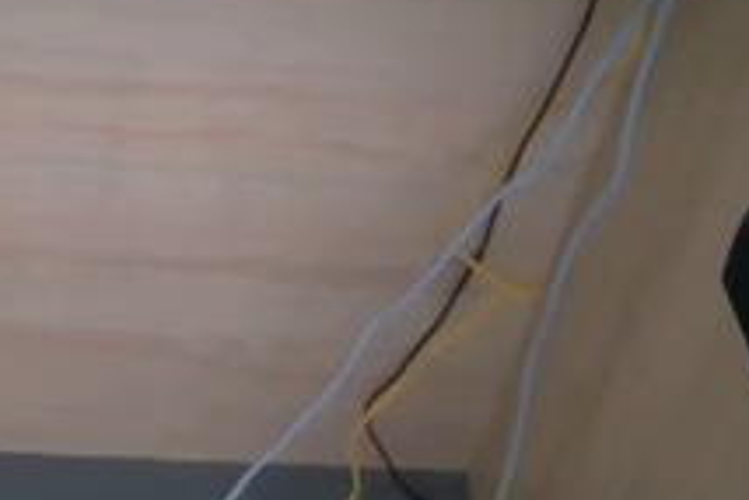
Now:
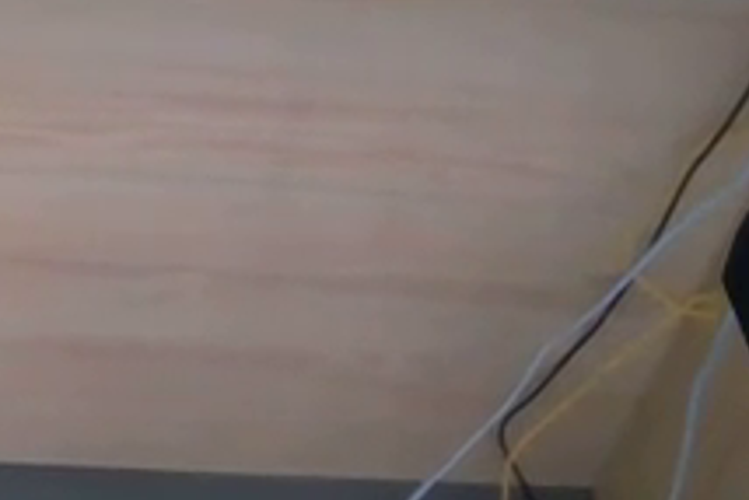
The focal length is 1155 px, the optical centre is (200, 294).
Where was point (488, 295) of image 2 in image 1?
[336, 276]
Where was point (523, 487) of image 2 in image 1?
[389, 470]
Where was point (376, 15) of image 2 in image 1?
out of view
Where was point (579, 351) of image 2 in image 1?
[433, 333]
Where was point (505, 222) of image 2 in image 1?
[343, 202]
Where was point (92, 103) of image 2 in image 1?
out of view
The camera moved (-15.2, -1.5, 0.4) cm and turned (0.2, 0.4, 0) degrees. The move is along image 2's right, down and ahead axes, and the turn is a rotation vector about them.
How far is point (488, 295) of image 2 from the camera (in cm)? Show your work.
Match in image 1: (336, 276)
Lens distortion: small
Without the rotation = (336, 276) rotated by (-0.2, -0.4, 0) degrees = (328, 280)
Shift in x = 328 - 488 = -160 px
Pixels from centre = 328 - 200 = 128 px
Depth = (focal length * move right - pixels from centre * move ahead) / shift = (1155 * (-15.2) - 128 * 0.4) / (-160) = (-17556 - 51.2) / (-160) = -17607.2 / (-160) = 110.0 cm
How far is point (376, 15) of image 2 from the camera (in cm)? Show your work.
Match in image 1: out of view, so can't triangulate
Estimated depth ~ 88.2 cm
